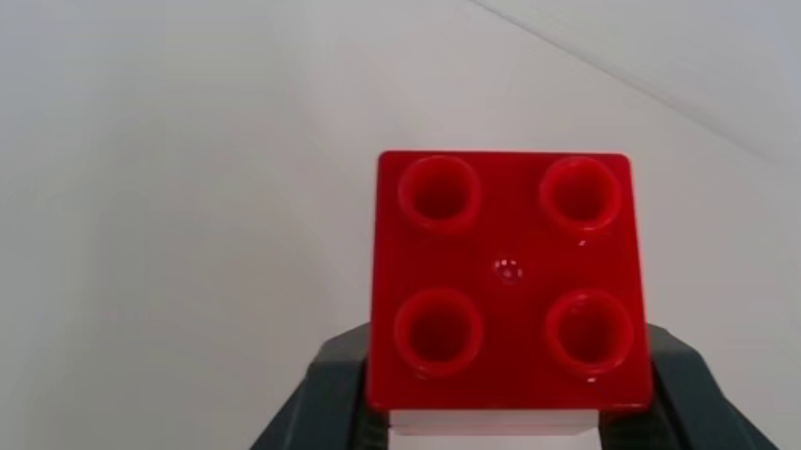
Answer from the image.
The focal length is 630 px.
Q1. What width must the gripper clear to close on the red cube? Roughly is fine.
A1. Somewhere near 31 mm.

